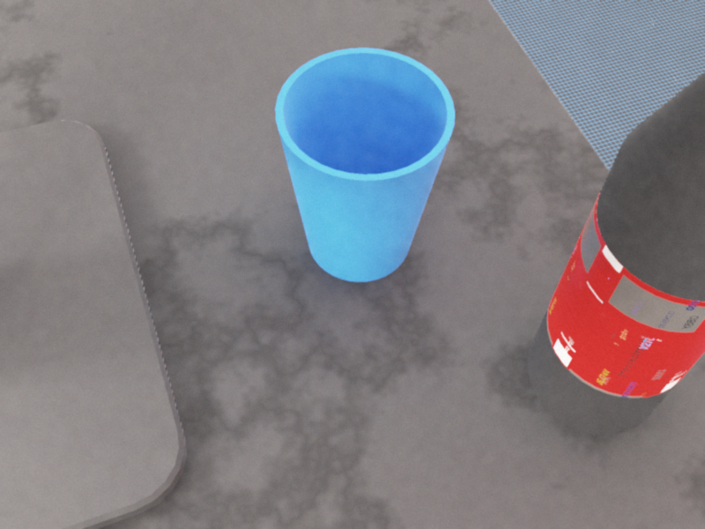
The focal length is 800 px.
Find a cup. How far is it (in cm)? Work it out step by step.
Pixel: (363, 136)
Endpoints: (348, 49), (403, 260)
Size in the image = sqrt((403 - 348)^2 + (260 - 49)^2) = 218 px
Physical size ≈ 10.2 cm
Distance from the camera = focal length * physical size / size in the image = 800 * 10.2 / 218 = 37.4 cm
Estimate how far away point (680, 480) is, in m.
0.339
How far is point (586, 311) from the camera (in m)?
0.291
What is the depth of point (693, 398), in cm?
36.0
